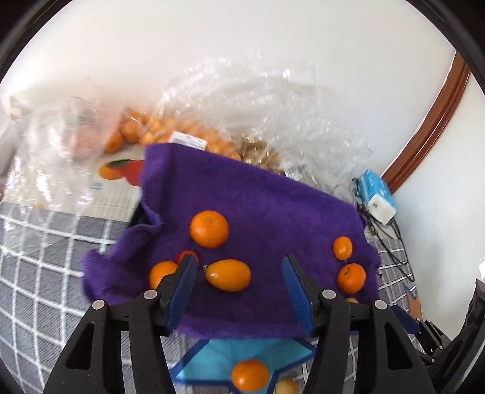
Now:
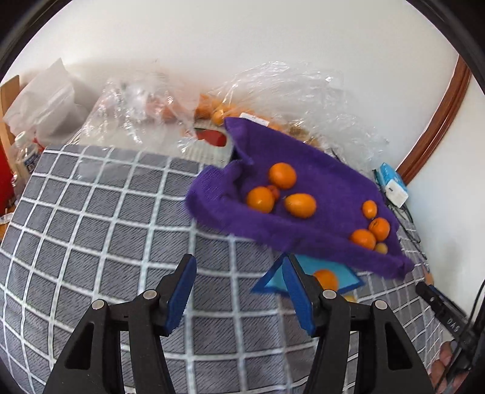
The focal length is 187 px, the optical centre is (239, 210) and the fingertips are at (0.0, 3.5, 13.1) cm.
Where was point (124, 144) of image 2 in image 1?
[38, 200]
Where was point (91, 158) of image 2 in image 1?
[14, 222]
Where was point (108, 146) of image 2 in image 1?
[25, 205]
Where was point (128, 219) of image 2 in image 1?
[46, 297]
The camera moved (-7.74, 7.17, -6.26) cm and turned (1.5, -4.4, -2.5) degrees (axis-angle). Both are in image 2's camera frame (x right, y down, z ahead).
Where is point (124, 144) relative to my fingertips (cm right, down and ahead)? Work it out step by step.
Same point in image 1: (38, 200)
Lens distortion: too large to triangulate
Estimated depth ≈ 20.4 cm
Right of the camera ≈ -15.4 cm
Down from the camera ≈ -8.8 cm
From the fingertips = (right, down, depth) − fingertips = (-15.4, -8.8, 20.4) − (0.0, 3.5, 13.1) = (-15.4, -12.3, 7.3) cm
If I closed now, would that point be between the fingertips? no
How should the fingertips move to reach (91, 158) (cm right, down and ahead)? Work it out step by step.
Same point in image 1: (14, 222)
Lens distortion: too large to triangulate
Estimated depth ≈ 17.6 cm
Right of the camera ≈ -19.0 cm
Down from the camera ≈ -6.6 cm
From the fingertips = (right, down, depth) − fingertips = (-19.0, -6.6, 17.6) − (0.0, 3.5, 13.1) = (-19.0, -10.1, 4.5) cm
If I closed now, would that point be between the fingertips? no
